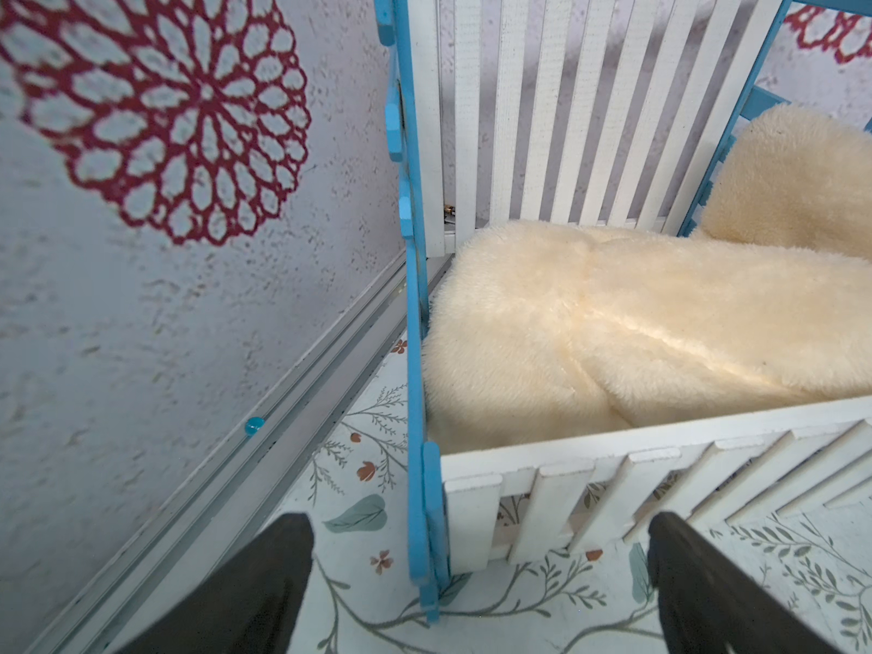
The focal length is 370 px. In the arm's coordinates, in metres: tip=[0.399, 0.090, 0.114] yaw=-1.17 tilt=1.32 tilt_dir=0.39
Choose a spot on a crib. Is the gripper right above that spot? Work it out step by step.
Crib: pixel (733, 468)
Where the gripper would land: (480, 632)
Offset right in the image ≈ 0.097 m
Offset up in the image ≈ 0.034 m
Image right, in the arm's axes = (cos(yaw), sin(yaw)) = (cos(-1.17), sin(-1.17)) = (0.390, -0.921)
Image up, in the arm's axes = (-sin(yaw), cos(yaw)) = (0.921, 0.390)
Move = offset right * image right + offset up * image up = 0.097 * (0.390, -0.921) + 0.034 * (0.921, 0.390) = (0.069, -0.076) m
New position = tip + move = (0.399, 0.090) + (0.069, -0.076) = (0.468, 0.014) m
Length of the move = sqrt(0.069^2 + (-0.076)^2) = 0.103 m
Lined up (within 0.02 m)? 0.103 >= 0.02, so no
